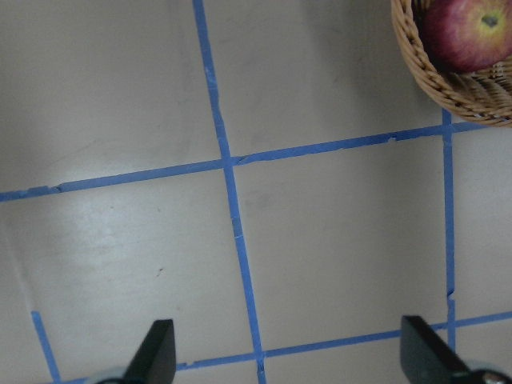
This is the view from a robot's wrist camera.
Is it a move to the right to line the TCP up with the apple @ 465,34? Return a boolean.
true
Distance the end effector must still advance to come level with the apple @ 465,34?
Around 6.4 in forward.
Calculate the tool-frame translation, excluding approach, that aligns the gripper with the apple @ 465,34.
Go 6.2 in right and 6.7 in up.
